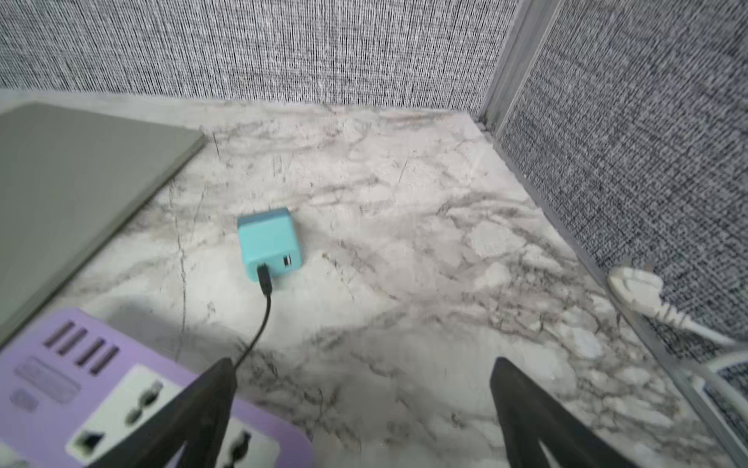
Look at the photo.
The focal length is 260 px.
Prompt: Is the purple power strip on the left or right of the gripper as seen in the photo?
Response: Left.

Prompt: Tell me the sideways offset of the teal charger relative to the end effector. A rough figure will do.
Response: 71 mm left.

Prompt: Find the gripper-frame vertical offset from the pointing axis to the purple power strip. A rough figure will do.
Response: 32 mm down.

